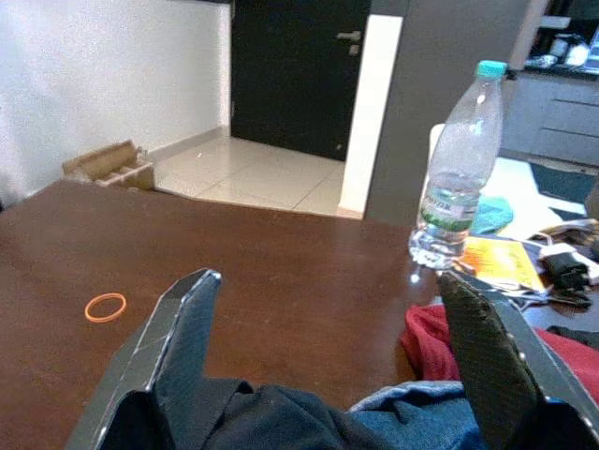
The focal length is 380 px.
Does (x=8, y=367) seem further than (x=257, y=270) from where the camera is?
No

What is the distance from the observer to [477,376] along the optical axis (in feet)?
0.28

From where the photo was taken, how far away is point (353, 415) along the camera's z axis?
25.1 centimetres

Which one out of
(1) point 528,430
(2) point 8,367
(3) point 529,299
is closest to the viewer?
(1) point 528,430

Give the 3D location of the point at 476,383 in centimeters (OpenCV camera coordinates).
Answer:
(4.0, 3.7, 8.6)

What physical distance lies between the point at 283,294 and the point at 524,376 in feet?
1.22

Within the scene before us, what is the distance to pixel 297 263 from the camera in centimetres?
48.5

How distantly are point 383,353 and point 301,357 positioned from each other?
0.08 meters

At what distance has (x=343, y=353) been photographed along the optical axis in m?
0.36

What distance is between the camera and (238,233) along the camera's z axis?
0.53 meters

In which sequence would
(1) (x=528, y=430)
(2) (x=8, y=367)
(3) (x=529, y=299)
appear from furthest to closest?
(3) (x=529, y=299)
(2) (x=8, y=367)
(1) (x=528, y=430)

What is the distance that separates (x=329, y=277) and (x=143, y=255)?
23.4 centimetres

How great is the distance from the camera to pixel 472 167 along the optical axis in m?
0.43

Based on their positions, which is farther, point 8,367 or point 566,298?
point 566,298

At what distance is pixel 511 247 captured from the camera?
1.832ft

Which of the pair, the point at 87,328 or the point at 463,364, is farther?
the point at 87,328

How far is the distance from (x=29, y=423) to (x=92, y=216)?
325 millimetres

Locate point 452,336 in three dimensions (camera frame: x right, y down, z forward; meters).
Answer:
(0.041, 0.030, 0.101)

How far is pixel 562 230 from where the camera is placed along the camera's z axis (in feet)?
1.99

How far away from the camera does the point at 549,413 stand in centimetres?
6.6

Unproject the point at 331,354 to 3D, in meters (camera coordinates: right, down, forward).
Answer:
(0.029, 0.126, 0.362)

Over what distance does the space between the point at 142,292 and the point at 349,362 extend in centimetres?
23.2

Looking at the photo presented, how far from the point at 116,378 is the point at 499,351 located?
75 millimetres
